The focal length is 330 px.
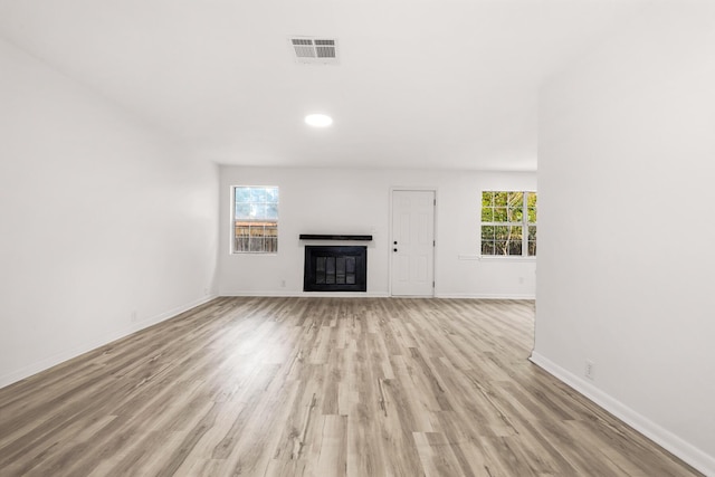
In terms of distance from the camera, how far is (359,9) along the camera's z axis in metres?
2.03

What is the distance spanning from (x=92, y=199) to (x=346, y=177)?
423 cm

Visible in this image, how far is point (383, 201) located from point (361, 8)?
4.72m

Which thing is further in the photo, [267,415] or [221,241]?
[221,241]

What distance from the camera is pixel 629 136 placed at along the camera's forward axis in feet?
6.78

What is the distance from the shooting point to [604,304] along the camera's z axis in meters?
2.23

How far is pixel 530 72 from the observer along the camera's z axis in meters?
2.77

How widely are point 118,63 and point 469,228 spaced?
19.5 ft

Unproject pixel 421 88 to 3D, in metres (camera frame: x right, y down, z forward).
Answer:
(0.59, -1.38, 3.08)

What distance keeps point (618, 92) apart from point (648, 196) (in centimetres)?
74

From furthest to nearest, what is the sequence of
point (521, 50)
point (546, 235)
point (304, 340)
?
point (304, 340)
point (546, 235)
point (521, 50)

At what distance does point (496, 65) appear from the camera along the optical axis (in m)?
2.67

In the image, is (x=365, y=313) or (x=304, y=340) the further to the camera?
(x=365, y=313)

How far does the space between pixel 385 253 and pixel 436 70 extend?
423 centimetres

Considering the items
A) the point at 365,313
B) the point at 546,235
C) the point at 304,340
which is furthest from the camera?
the point at 365,313

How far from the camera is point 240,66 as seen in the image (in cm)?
273

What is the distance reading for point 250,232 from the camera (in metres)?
6.66

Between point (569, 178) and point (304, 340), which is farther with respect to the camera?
point (304, 340)

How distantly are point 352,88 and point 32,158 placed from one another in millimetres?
2664

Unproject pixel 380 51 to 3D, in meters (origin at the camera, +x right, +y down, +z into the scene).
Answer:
(0.17, -1.38, 2.47)

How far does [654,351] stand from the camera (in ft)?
6.09

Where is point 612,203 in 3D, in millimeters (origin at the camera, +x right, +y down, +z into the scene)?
(1673, -227, 2193)

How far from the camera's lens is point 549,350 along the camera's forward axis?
284 centimetres
